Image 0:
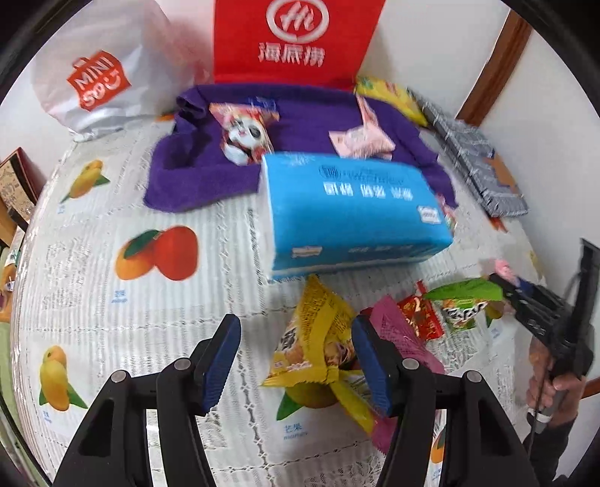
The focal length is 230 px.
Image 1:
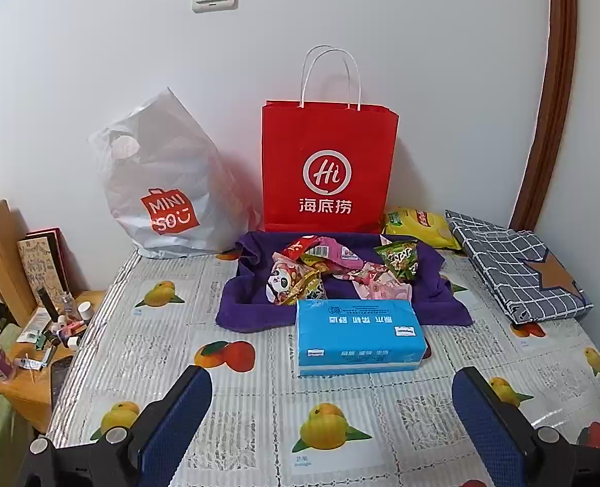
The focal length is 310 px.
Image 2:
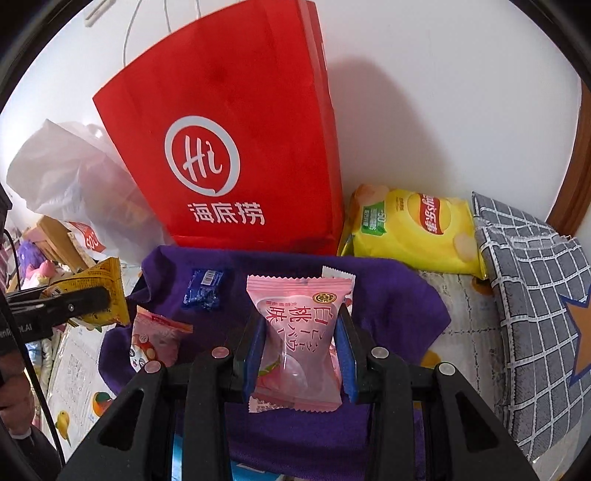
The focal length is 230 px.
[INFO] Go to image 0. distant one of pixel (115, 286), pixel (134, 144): Pixel (134, 144)
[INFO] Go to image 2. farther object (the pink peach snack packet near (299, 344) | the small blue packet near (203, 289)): The small blue packet
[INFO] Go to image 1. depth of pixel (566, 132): 54.3 centimetres
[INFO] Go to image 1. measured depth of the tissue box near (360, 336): 34.9 centimetres
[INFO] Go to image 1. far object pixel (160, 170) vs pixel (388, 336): Pixel (160, 170)
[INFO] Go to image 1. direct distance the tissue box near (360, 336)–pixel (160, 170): 38.5 centimetres
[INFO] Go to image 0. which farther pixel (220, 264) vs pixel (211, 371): Pixel (220, 264)
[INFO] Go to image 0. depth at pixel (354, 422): 13.8 centimetres
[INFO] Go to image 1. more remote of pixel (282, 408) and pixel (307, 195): Pixel (307, 195)
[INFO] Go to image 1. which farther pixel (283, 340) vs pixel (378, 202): Pixel (378, 202)
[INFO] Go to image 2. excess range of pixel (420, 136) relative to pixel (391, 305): 3.8 centimetres
